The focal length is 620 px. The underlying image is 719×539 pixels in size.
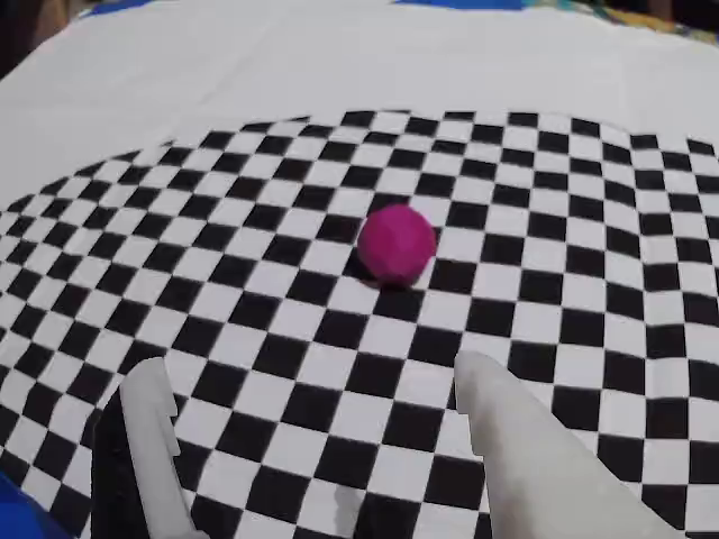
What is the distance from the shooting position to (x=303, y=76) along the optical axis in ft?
1.367

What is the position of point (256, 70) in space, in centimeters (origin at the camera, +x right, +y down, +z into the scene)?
(-10.9, -14.5, 42.8)

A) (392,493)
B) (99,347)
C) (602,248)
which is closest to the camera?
(392,493)

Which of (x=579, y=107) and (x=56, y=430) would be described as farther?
(x=579, y=107)

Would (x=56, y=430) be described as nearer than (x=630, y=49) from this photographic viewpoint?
Yes

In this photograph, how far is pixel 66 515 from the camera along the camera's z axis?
0.619 feet

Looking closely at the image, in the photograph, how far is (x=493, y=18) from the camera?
1.590 ft

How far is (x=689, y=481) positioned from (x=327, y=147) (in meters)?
0.264

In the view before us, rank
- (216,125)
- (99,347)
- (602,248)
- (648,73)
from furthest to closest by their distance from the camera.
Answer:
1. (648,73)
2. (216,125)
3. (602,248)
4. (99,347)

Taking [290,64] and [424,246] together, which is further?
[290,64]

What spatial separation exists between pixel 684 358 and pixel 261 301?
0.618 feet

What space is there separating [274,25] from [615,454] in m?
0.439

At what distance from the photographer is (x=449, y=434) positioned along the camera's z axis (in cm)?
22.0

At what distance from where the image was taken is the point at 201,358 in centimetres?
24.6

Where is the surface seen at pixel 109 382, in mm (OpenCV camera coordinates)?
(-128, 51, 236)

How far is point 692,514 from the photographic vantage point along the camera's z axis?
187 millimetres

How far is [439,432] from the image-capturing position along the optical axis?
8.68 inches

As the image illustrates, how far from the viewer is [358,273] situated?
28.1 centimetres

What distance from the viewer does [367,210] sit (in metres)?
0.311

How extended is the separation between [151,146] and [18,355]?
0.565ft

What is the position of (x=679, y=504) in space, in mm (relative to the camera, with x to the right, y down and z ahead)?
(103, 89, 191)

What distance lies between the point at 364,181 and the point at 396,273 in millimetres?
85

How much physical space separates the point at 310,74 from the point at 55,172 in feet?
0.646
